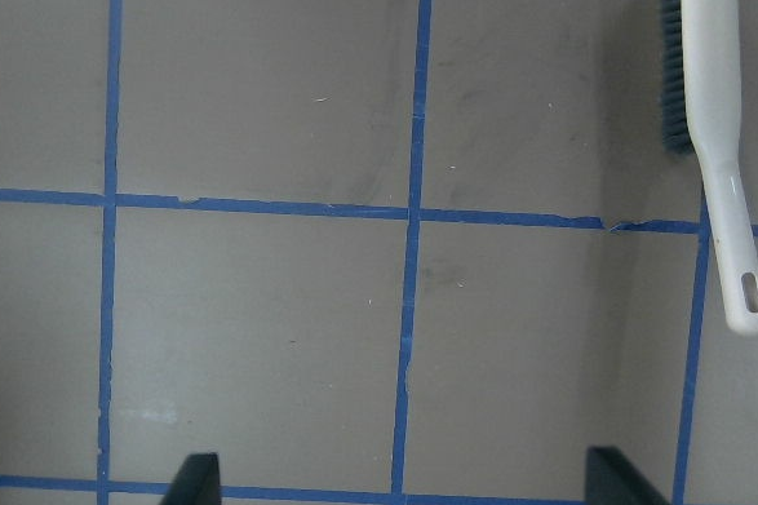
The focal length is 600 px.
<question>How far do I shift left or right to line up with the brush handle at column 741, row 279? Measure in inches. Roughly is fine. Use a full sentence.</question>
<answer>I need to move sideways to line up with the brush handle at column 741, row 279, and the move is 10 in right.</answer>
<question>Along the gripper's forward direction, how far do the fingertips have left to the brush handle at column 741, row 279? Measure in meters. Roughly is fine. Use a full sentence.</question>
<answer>Measured along the approach axis, the fingertips are short of the brush handle at column 741, row 279 by 0.25 m.</answer>
